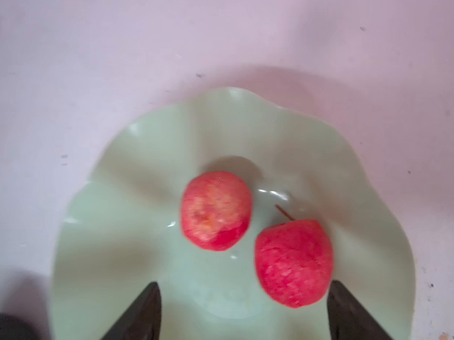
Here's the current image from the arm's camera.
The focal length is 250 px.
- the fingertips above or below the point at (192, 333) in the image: above
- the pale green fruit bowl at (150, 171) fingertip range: 5.0 in
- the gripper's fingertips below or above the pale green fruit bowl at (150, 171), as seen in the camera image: below
